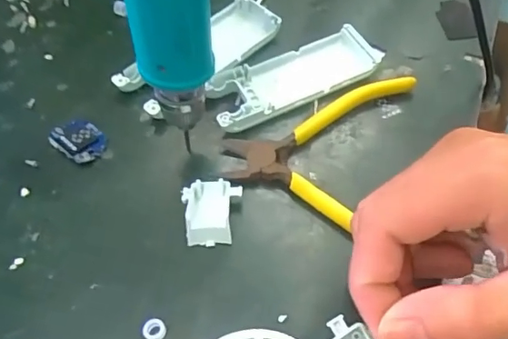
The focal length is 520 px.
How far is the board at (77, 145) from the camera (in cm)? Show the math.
Opposite edges: (48, 141), (106, 141)
Actual size ≈ 3.2 cm
Size in the image = 106 − 48 = 58 px
Depth = focal length × actual size ÷ size in the image = 520 × 3.2 ÷ 58 = 28.7 cm
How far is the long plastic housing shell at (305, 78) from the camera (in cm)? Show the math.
Opposite edges: (217, 121), (383, 52)
Actual size ≈ 10.9 cm
Size in the image = √((383 − 217)² + (121 − 52)²) = 180 px
Depth = focal length × actual size ÷ size in the image = 520 × 10.9 ÷ 180 = 31.5 cm
